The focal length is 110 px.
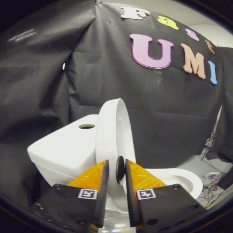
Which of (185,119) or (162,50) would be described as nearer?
(162,50)

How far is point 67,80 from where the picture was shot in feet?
1.546

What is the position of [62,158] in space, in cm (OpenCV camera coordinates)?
(-7.6, 6.6, 12.5)

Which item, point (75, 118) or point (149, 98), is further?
point (149, 98)

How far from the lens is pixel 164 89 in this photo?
62.2 centimetres

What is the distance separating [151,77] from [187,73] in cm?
32.6

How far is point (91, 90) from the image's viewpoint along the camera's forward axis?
55.4 cm

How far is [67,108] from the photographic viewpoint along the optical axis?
0.458 m

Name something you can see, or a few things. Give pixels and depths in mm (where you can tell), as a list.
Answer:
- glossy white toilet lid (114, 135)
- tank (65, 149): 151 mm

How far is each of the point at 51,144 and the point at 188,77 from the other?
0.893 meters

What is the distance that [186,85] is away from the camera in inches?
24.72

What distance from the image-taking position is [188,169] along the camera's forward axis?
0.814m

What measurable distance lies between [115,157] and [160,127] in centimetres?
64.3

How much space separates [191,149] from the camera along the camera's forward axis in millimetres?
823

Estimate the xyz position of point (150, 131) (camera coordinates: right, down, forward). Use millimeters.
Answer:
(230, 119, 690)

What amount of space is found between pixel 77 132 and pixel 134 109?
1.522 ft

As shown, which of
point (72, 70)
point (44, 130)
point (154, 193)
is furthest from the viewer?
point (72, 70)

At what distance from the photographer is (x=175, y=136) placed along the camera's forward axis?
730 millimetres
